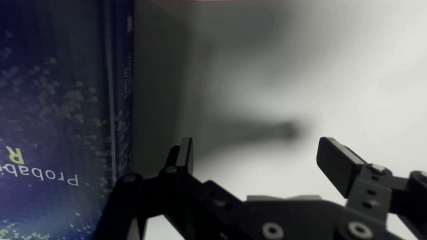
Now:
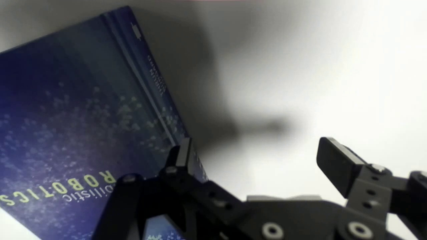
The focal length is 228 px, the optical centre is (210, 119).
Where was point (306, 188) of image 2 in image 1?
hidden
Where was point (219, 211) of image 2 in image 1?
on the gripper
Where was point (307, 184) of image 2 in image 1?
hidden
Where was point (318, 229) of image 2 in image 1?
on the gripper
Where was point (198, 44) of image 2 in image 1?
hidden
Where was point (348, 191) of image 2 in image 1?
on the gripper
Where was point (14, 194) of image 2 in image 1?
out of view
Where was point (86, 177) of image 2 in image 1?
out of view
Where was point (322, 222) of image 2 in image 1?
on the gripper
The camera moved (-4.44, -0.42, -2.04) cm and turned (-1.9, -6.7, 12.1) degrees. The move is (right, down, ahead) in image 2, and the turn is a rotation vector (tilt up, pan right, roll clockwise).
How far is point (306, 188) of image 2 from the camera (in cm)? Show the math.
In image 1: hidden, so can't triangulate
Estimated depth ≈ 25.1 cm
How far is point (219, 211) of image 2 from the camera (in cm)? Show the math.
In image 1: it moves with the camera, so can't triangulate
Estimated depth ≈ 8.1 cm
